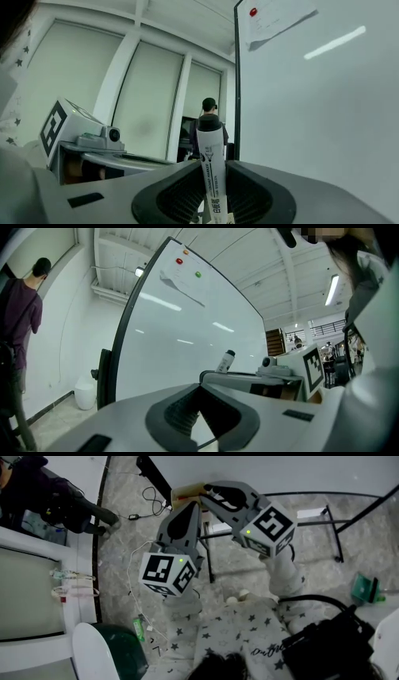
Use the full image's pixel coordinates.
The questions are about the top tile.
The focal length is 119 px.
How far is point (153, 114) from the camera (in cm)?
140.2
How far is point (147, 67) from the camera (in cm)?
145.8
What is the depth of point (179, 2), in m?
1.264
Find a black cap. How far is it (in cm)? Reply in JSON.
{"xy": [209, 123], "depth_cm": 9.1}
